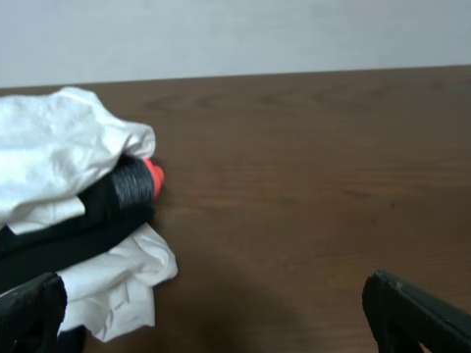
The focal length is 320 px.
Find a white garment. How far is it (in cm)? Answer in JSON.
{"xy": [110, 282], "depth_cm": 24.1}
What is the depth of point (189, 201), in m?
0.369
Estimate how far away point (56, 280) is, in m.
0.091
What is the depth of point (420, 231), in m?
0.338
